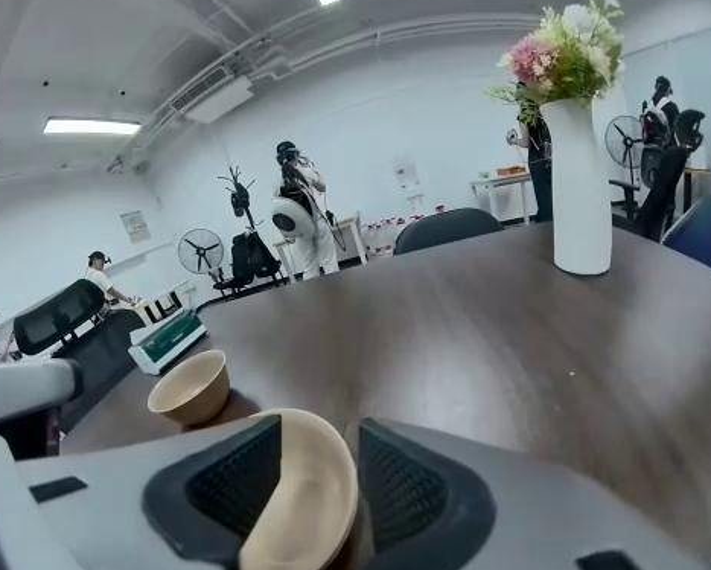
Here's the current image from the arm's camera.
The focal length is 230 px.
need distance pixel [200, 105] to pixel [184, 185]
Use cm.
around 146.5 cm

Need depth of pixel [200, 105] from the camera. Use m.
around 2.068 m

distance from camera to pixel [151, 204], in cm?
around 301.1 cm

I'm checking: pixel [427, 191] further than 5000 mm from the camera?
no

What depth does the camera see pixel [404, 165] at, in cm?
around 279.5 cm

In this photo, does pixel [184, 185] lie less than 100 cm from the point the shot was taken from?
no

